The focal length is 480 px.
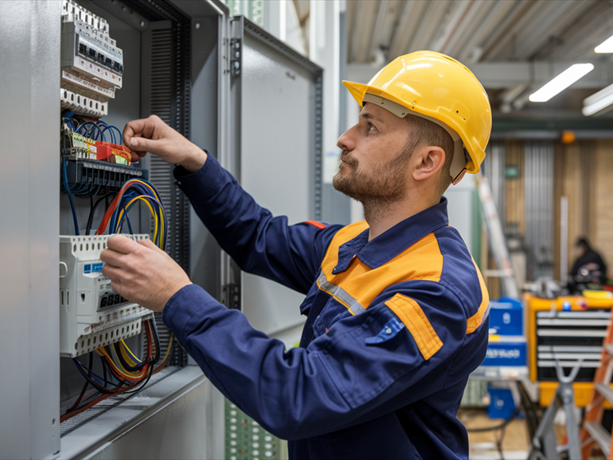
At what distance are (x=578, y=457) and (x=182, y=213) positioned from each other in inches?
98.5

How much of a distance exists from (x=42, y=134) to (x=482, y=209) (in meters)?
4.30

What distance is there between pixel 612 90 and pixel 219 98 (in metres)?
3.47

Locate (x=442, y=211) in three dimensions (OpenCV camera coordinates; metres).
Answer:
(0.32, -0.04, 1.11)

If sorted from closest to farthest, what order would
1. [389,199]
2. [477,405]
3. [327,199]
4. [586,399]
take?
[389,199]
[327,199]
[586,399]
[477,405]

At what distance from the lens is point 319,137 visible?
2033 millimetres

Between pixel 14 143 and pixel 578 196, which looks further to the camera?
pixel 578 196

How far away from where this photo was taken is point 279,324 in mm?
1780

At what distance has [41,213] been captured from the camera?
0.84 meters

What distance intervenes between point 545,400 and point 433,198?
2810 millimetres

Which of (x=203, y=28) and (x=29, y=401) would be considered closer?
(x=29, y=401)

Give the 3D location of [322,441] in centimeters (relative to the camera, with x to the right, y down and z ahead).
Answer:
(3, 41, 93)

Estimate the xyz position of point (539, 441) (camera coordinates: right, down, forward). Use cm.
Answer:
(130, 118, 261)

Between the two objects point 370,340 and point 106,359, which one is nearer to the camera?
point 370,340

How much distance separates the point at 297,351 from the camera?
0.83 m

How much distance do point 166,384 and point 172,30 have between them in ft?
3.39

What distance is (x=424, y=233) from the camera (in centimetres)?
104

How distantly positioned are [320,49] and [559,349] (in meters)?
2.59

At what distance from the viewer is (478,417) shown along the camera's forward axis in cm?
415

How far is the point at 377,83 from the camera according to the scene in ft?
3.62

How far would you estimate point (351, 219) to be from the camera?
2574mm

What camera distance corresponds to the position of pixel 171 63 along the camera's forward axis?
4.88 ft

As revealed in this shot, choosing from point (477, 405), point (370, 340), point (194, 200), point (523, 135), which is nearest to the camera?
point (370, 340)
